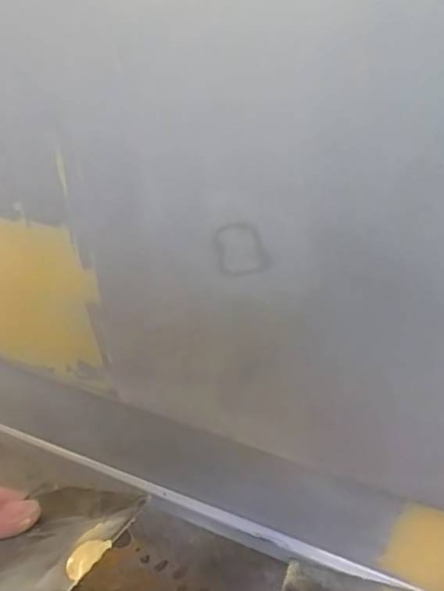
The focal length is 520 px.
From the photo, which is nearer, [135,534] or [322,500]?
[322,500]

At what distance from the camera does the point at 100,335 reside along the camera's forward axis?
1.043 feet

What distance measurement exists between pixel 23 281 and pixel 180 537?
52.2 centimetres

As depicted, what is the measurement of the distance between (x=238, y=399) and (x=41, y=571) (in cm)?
13.4

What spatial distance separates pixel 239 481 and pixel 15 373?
19.5 centimetres

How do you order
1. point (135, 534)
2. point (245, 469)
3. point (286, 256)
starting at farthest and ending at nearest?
point (135, 534) > point (245, 469) > point (286, 256)

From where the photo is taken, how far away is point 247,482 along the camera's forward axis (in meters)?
0.338

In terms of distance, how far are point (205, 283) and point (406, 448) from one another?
12.6cm

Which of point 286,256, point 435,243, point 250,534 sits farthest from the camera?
point 250,534

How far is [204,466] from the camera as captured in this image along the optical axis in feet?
1.163

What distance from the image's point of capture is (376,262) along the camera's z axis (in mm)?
213

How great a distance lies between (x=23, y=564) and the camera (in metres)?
0.214

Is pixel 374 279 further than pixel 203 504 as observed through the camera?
No

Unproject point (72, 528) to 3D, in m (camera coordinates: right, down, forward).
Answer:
(-0.072, 0.113, 0.235)

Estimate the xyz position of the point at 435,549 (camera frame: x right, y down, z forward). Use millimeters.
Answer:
(123, 147, 284)

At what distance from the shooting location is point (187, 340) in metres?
0.284

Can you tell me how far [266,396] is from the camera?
0.278 m

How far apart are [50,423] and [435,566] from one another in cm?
31.0

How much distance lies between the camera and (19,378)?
1.323 feet

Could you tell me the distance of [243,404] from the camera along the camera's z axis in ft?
0.948

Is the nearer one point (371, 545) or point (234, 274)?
point (234, 274)

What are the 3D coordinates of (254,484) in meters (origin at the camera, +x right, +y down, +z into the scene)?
(0.022, 0.127, 0.334)

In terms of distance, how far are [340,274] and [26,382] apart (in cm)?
28.5
